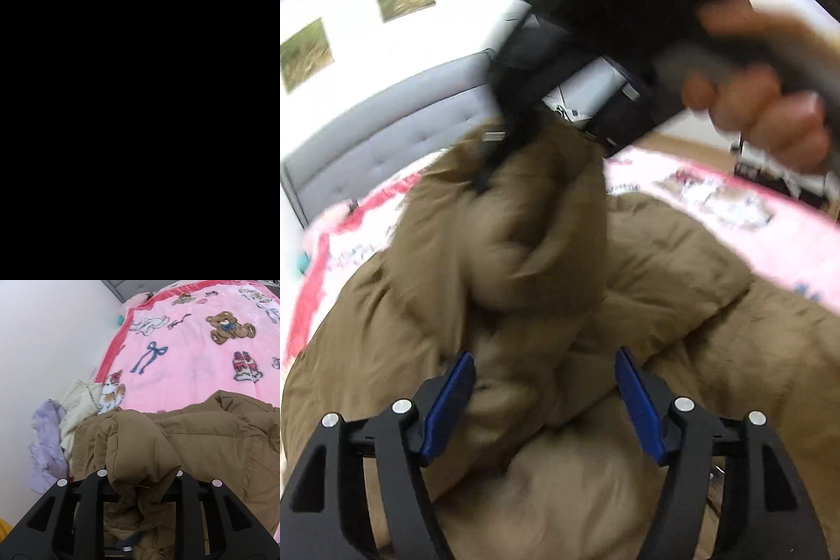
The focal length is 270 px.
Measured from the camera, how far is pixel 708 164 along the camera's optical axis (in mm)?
1660

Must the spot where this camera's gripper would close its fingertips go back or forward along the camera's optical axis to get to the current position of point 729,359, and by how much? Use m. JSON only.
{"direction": "forward", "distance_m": 0.044}

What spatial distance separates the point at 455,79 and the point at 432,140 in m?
0.454

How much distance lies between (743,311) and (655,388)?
0.596ft

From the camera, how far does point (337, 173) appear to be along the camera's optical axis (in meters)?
1.045

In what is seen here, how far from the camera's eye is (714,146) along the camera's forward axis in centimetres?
182.4

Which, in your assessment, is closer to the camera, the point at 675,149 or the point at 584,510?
the point at 584,510

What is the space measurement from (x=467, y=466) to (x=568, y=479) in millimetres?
49

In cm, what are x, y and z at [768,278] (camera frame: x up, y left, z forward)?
(0.7, -29.3, 28.7)

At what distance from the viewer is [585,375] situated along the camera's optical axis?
5.31 inches

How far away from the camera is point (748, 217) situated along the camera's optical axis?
0.400 m

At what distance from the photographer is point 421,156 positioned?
1255 millimetres

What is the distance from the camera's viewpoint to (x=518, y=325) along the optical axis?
11.3 centimetres

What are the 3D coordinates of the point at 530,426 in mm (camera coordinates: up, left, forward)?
(-73, 14, 117)

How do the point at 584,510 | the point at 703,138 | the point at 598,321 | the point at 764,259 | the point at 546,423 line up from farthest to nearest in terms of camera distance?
the point at 703,138 > the point at 764,259 > the point at 598,321 > the point at 546,423 > the point at 584,510

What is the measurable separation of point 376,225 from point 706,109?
105.7 centimetres

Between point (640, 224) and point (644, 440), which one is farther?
point (640, 224)

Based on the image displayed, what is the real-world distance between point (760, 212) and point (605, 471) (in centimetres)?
53.4

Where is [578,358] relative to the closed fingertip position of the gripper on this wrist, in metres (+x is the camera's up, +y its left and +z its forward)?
(-0.003, -0.017, 0.009)

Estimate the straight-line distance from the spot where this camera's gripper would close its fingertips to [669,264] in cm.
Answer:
13.6

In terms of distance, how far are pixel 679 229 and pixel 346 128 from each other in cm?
176.8

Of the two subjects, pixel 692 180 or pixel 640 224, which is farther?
pixel 692 180

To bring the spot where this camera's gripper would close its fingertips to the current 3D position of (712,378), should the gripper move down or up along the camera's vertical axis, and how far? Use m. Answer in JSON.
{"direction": "down", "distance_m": 0.034}

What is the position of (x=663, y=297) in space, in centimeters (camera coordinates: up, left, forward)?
(-1.2, -7.3, 17.6)

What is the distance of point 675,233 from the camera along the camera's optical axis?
239 millimetres

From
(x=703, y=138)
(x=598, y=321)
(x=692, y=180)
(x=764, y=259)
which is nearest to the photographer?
(x=598, y=321)

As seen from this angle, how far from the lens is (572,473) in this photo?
0.342ft
